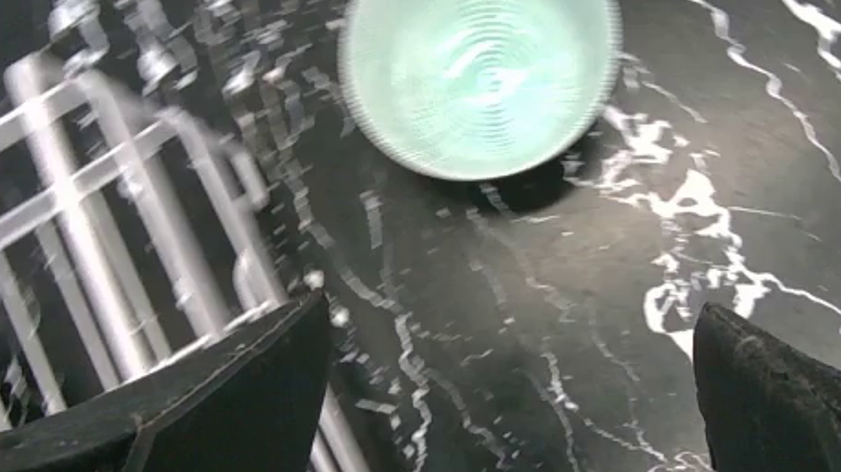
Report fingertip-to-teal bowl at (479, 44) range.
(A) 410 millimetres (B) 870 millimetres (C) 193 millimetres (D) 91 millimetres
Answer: C
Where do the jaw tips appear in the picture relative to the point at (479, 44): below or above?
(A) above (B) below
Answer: B
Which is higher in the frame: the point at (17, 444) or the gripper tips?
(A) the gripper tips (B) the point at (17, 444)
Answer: A
